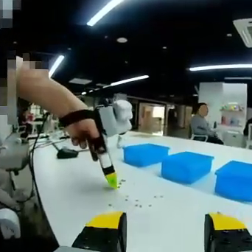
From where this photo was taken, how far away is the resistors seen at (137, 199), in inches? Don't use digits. Twelve inches.
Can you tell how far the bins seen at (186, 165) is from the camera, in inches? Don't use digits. Fifteen inches.
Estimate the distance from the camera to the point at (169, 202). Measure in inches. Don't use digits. Eleven inches.
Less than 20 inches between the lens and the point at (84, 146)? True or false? True.
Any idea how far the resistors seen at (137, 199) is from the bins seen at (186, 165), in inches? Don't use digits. Seven inches.
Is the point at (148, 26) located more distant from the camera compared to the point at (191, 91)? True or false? False.
